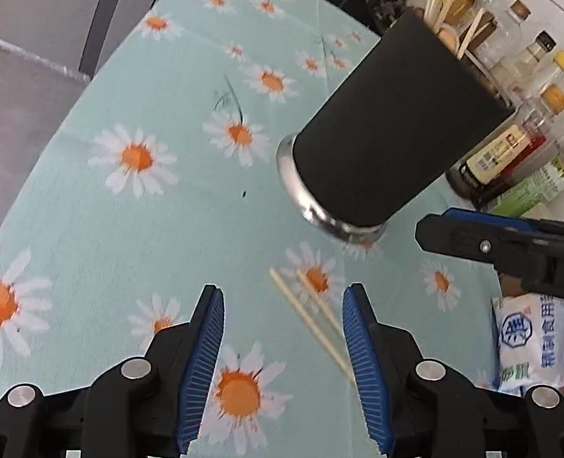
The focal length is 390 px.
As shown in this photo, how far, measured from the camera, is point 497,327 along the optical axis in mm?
367

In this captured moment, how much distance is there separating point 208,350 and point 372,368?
0.042m

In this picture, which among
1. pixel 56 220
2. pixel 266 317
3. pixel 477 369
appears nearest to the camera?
pixel 56 220

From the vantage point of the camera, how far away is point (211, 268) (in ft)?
0.765

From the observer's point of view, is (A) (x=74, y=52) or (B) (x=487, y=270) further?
(A) (x=74, y=52)

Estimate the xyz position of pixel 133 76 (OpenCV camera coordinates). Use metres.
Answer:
(-0.119, -0.120, 0.282)

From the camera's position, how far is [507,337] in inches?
13.46

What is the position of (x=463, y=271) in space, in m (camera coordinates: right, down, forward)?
(0.193, 0.049, 0.389)

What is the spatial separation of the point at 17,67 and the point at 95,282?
1550mm

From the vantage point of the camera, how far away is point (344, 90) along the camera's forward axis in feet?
0.893

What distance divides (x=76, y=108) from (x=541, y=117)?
0.491 meters

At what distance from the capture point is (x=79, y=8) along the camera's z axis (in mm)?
1106

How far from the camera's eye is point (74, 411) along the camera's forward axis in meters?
0.071

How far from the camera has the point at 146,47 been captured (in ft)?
1.012

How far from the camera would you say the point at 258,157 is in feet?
1.019

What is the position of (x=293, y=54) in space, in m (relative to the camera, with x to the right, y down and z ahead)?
(0.014, -0.214, 0.451)

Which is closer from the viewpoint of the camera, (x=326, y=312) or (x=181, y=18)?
(x=326, y=312)

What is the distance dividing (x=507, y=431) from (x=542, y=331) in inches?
13.66

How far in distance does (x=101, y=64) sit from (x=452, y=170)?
53.24 inches

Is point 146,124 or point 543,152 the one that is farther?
point 543,152

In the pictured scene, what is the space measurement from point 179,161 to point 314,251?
0.116m

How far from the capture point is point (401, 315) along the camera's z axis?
301mm

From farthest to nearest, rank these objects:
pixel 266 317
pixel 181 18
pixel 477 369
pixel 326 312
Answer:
pixel 181 18, pixel 477 369, pixel 326 312, pixel 266 317
